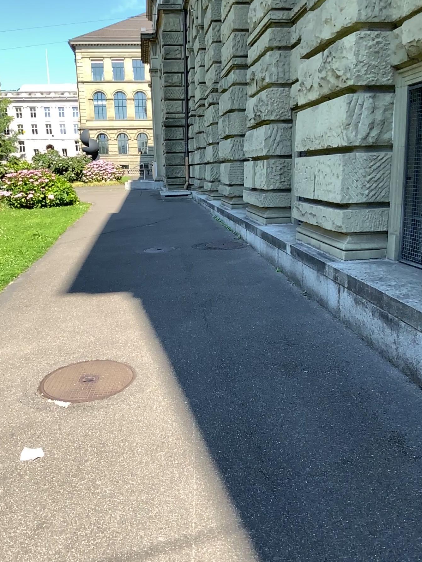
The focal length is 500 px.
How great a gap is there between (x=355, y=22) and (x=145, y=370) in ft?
11.5

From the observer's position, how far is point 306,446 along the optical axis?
2.64 meters

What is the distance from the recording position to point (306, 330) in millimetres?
4327

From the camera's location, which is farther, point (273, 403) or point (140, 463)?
point (273, 403)

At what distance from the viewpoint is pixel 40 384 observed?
3.48 meters

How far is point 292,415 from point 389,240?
2392 mm

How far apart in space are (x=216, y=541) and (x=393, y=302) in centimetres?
214

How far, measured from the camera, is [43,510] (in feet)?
7.42

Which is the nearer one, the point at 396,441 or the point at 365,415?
the point at 396,441

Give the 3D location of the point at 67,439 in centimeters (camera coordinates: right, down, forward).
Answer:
(-80, 88, 282)

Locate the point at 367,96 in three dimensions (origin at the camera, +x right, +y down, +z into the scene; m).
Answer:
(1.40, -1.65, 4.49)

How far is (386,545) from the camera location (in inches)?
77.5

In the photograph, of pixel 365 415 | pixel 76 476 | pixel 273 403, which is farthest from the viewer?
pixel 273 403

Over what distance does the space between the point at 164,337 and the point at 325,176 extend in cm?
221

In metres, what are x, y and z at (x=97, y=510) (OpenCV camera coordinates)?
(-0.50, 1.02, 2.25)

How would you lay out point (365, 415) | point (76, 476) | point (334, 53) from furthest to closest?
point (334, 53)
point (365, 415)
point (76, 476)

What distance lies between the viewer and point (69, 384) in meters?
3.46

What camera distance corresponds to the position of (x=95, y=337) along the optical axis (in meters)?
4.48

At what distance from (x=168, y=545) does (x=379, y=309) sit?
238cm

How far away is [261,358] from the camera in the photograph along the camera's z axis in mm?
3792

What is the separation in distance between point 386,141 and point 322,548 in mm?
3597

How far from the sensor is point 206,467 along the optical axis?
8.26 ft

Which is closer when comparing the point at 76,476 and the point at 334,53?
the point at 76,476
